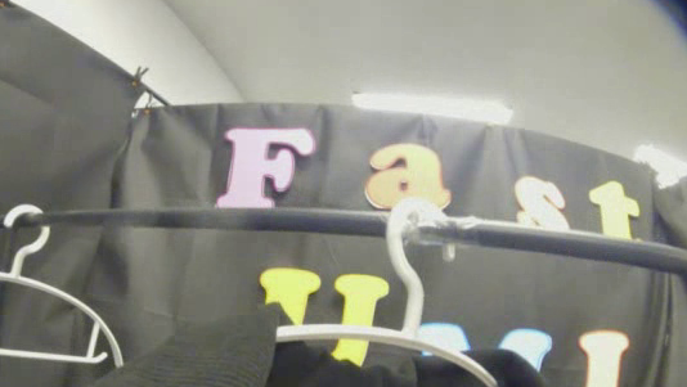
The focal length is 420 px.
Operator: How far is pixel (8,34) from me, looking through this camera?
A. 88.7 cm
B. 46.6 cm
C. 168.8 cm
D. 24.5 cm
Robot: A
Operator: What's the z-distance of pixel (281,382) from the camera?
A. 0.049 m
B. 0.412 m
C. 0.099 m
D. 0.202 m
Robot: D
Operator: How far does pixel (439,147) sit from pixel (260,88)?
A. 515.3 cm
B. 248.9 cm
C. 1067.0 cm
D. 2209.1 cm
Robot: B
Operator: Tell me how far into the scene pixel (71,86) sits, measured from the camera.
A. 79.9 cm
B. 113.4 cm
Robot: B
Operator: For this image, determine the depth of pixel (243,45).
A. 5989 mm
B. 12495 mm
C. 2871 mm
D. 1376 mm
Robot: C
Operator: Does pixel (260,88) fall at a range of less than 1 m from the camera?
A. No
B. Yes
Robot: A
